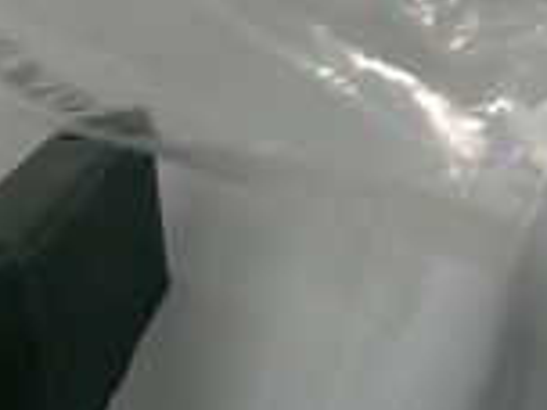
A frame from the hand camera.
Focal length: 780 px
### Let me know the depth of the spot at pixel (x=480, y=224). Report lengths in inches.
5.3 inches.

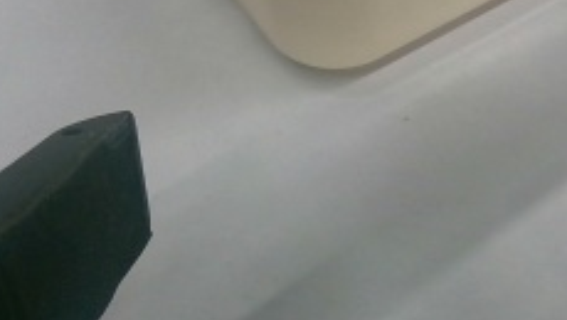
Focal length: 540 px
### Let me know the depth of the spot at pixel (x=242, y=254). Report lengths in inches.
5.0 inches.

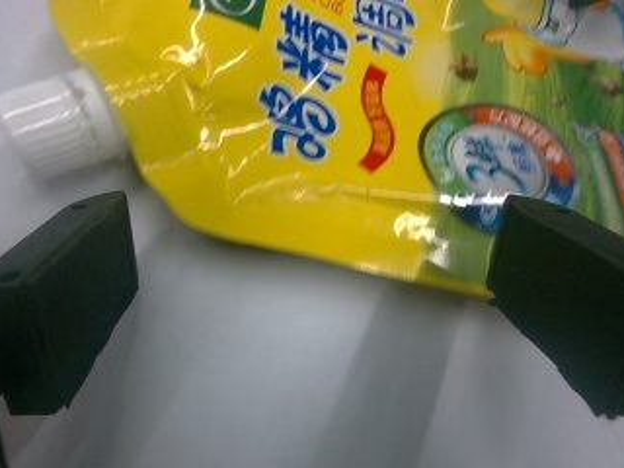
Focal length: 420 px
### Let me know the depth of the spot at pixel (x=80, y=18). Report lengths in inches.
3.6 inches.

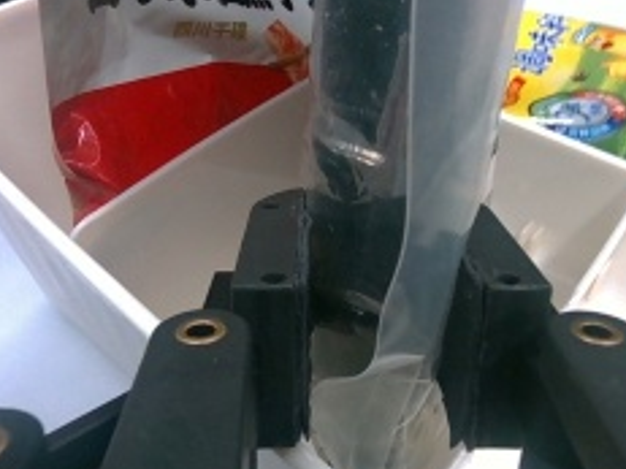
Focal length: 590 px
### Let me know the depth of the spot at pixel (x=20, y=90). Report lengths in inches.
7.3 inches.

